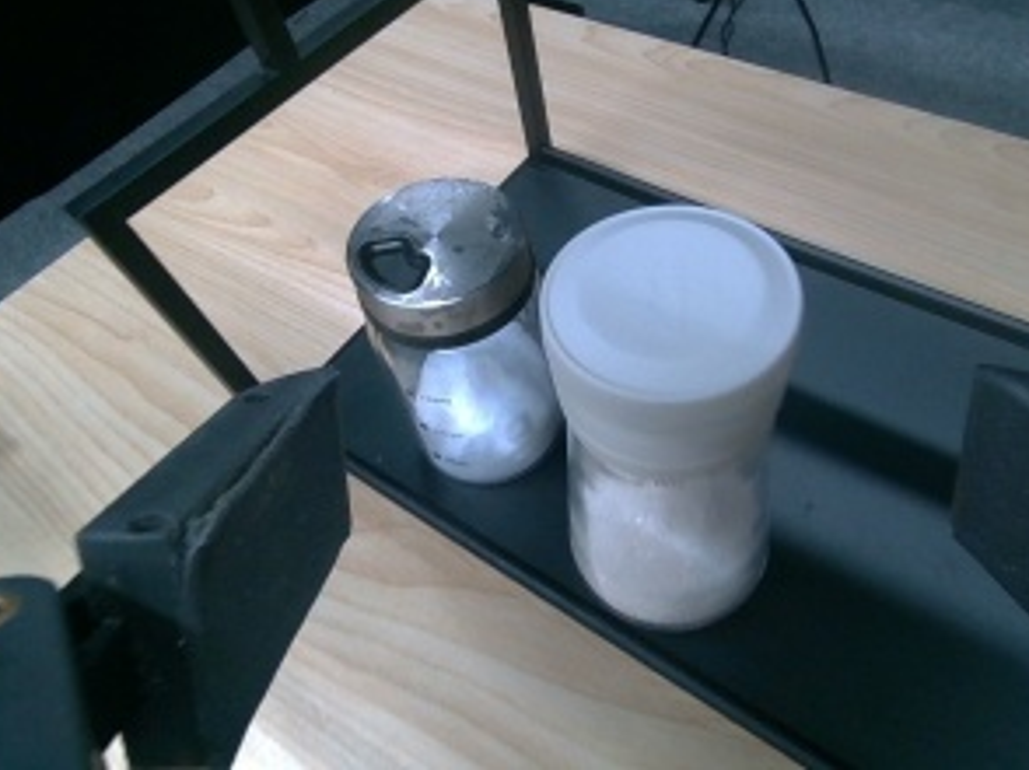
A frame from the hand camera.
Q: gripper aperture needed for the white lid at pixel column 673, row 295?
A: 51 millimetres
Q: The jar at pixel column 439, row 264 or the white lid at pixel column 673, row 295, farther from camera?
A: the jar
Q: Measure how far the white lid at pixel column 673, row 295 and the jar at pixel column 439, row 264 are from each other.
A: 83 millimetres
